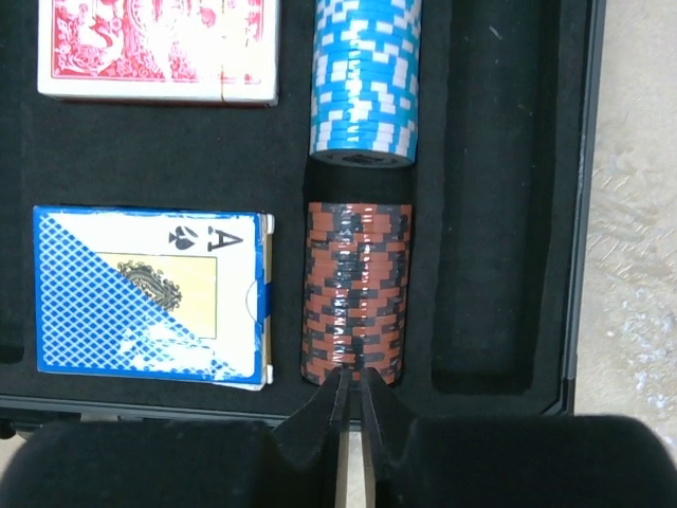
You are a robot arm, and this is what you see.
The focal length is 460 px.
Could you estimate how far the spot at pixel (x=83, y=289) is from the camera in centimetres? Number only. 17.9
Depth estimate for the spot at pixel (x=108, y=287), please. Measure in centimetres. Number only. 17.8
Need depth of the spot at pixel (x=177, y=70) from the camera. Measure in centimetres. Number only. 17.3
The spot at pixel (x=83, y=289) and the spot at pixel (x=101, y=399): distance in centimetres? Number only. 4.8
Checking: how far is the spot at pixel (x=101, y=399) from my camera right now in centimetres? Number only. 19.1
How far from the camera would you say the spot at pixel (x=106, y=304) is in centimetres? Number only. 17.8
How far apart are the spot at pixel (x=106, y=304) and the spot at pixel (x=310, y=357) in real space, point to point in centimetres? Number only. 8.1
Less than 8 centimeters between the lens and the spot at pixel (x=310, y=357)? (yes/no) No
